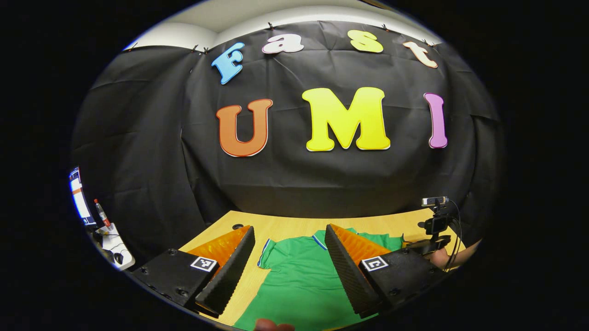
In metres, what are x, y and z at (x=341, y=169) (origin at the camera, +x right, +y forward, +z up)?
(0.183, 0.536, -0.006)

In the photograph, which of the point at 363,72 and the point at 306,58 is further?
the point at 306,58

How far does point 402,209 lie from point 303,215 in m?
0.481

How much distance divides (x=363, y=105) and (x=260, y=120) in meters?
0.435

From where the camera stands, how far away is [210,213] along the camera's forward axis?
2.499ft

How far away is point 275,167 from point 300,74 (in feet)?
1.589

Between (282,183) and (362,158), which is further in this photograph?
(282,183)

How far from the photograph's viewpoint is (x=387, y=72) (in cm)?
41.2

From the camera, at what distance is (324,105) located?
51.5 cm

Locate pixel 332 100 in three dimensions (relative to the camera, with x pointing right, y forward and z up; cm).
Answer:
(15.0, 50.3, 29.8)

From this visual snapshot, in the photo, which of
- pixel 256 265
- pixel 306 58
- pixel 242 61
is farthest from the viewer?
pixel 242 61

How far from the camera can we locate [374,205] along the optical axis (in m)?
0.547

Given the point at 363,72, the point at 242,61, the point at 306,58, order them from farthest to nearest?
the point at 242,61, the point at 306,58, the point at 363,72

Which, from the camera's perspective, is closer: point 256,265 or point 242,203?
point 256,265

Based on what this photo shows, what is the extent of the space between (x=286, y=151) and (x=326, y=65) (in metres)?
0.487

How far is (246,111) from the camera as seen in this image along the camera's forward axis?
617 millimetres

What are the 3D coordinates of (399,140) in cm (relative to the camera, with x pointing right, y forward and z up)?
(41.7, 46.1, 12.1)

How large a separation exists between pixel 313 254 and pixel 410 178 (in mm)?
517

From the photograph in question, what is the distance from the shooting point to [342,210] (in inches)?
22.89

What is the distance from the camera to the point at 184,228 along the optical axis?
604mm

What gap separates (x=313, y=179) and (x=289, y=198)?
0.145 meters

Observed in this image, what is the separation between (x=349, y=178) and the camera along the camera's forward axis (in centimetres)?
53.5

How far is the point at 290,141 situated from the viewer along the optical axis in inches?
22.85
